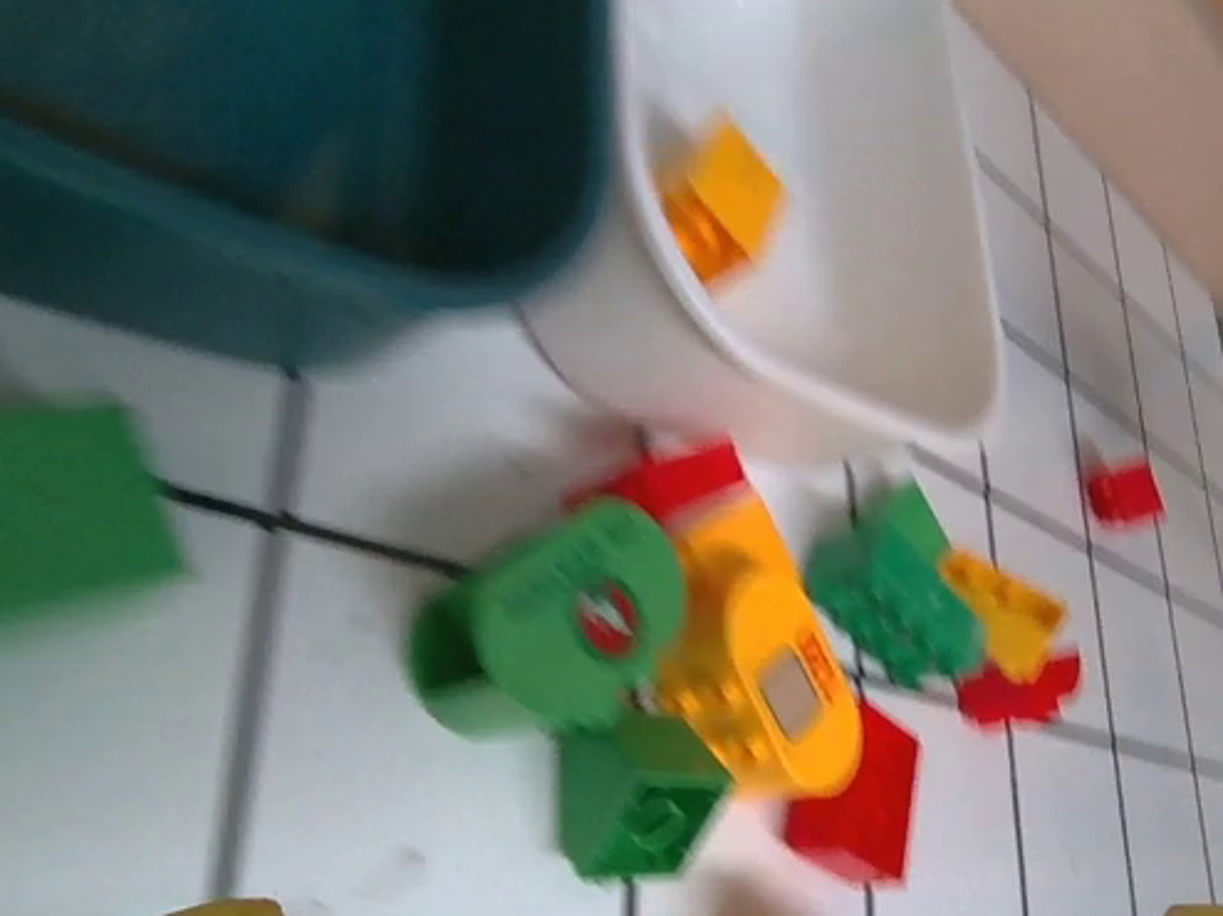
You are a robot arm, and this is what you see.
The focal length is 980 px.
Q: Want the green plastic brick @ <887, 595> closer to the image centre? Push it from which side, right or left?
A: right
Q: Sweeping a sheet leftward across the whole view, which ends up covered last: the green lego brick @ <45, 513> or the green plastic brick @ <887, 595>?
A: the green lego brick
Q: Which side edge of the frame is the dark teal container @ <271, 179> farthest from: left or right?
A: right
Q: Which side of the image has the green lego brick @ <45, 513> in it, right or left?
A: left
